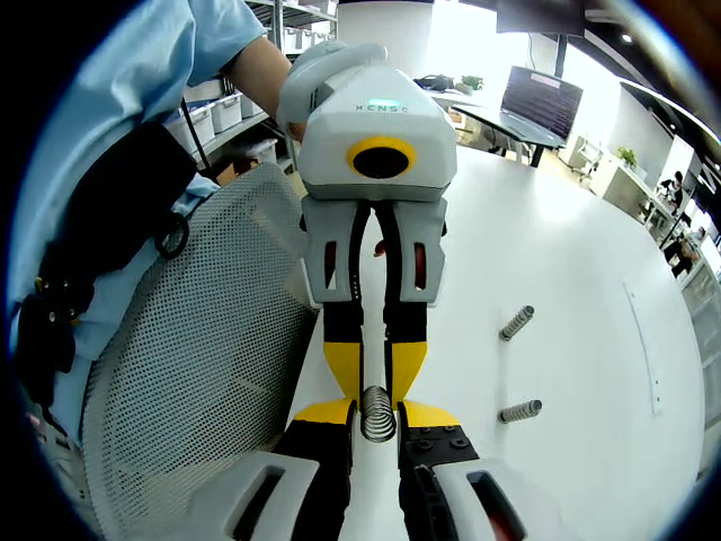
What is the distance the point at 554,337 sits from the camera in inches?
9.29

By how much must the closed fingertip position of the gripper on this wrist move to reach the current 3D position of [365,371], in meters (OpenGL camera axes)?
(-0.009, -0.022, -0.097)

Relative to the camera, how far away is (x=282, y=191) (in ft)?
0.79

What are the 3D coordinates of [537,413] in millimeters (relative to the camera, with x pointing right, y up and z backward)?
(137, -104, -140)

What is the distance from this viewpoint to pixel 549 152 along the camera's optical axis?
2918mm

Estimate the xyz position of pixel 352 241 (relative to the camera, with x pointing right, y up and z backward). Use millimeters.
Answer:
(-10, 25, -133)

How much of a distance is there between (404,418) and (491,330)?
0.20 m

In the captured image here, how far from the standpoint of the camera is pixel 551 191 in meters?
0.48

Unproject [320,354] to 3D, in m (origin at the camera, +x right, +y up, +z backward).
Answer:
(-0.050, -0.070, -0.232)

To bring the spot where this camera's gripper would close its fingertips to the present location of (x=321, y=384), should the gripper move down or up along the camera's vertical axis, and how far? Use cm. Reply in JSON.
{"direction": "down", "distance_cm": 3.3}

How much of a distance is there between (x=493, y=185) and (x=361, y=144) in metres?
0.50

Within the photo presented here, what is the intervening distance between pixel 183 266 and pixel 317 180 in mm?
153

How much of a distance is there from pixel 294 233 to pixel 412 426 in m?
0.25

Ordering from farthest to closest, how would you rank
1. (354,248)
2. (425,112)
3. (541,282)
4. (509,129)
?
(509,129)
(541,282)
(354,248)
(425,112)

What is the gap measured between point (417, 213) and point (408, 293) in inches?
1.79

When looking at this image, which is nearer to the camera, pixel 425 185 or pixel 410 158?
pixel 410 158

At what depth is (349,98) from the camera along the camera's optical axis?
6.9 centimetres

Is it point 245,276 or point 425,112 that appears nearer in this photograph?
point 425,112

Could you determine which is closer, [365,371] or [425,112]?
[425,112]

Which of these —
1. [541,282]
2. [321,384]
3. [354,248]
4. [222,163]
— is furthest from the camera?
[222,163]

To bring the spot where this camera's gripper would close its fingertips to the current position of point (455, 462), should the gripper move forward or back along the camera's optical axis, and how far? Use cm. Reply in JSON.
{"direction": "back", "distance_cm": 7.0}

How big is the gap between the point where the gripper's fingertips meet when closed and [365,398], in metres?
0.01

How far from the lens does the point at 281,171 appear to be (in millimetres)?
235

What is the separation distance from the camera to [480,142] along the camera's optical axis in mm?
2247

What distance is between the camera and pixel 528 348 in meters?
0.23

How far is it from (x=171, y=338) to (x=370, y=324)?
0.653 ft

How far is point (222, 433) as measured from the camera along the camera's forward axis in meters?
0.16
